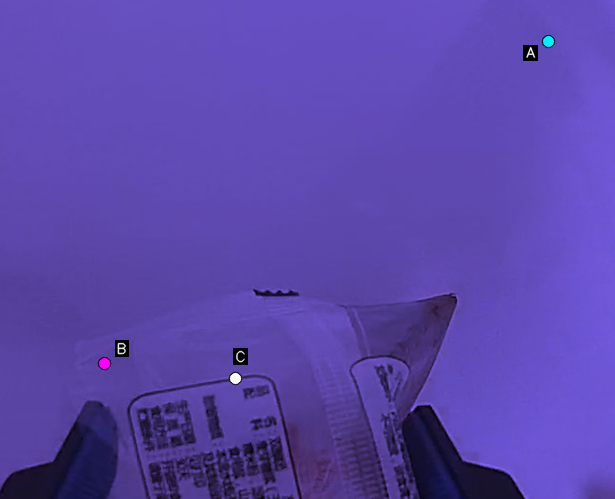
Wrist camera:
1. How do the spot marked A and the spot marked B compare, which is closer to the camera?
spot marked B
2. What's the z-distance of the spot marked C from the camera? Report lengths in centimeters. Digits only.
10.2
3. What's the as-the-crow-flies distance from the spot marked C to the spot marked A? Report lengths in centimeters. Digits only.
21.0
